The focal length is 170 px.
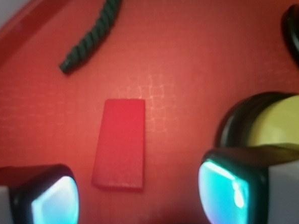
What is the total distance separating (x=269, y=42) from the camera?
13.8 cm

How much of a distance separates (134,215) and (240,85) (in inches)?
4.87

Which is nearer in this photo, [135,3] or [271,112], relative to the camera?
[271,112]

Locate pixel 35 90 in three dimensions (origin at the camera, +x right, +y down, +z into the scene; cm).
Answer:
(-9.3, -1.8, 12.8)

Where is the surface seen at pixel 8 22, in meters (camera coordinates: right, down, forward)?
(-0.125, -0.081, 0.130)

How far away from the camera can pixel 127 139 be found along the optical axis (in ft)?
0.360

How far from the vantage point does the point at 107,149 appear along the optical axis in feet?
0.351

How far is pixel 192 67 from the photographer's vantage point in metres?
0.132

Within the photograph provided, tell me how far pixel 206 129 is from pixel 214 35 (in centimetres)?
7.9

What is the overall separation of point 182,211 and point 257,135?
0.070m

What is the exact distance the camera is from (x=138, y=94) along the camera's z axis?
0.128 meters

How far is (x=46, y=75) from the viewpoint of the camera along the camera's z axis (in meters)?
0.131

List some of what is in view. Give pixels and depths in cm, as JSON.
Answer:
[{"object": "yellow button", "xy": [283, 125], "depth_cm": 9.0}]

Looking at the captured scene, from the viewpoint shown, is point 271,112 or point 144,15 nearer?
point 271,112

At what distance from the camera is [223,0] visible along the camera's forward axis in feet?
0.477

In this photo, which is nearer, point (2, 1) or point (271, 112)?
point (271, 112)

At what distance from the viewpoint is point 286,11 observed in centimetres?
14.3

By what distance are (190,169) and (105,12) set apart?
5.45 inches
